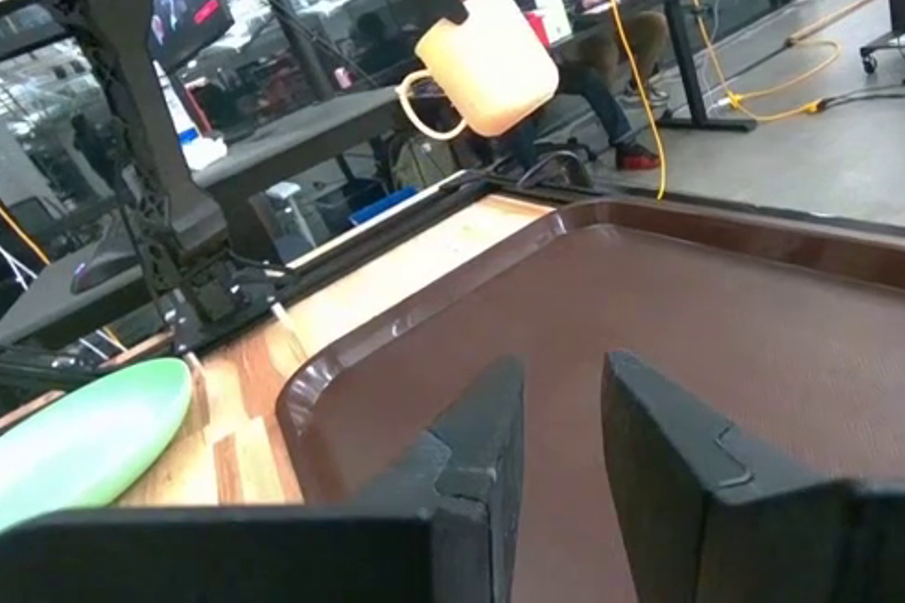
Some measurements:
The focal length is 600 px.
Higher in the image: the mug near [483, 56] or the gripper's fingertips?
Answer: the mug near [483, 56]
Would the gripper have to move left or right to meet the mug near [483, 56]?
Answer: left
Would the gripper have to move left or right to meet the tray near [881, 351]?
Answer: right
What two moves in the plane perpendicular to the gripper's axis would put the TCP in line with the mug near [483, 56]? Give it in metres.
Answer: left: 0.024m and up: 0.050m
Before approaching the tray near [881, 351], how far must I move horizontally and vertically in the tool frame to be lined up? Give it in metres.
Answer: right: 0.186m and down: 0.090m
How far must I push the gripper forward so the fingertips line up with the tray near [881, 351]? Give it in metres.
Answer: approximately 0.178m
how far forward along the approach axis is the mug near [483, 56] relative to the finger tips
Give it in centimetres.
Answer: approximately 37.5cm
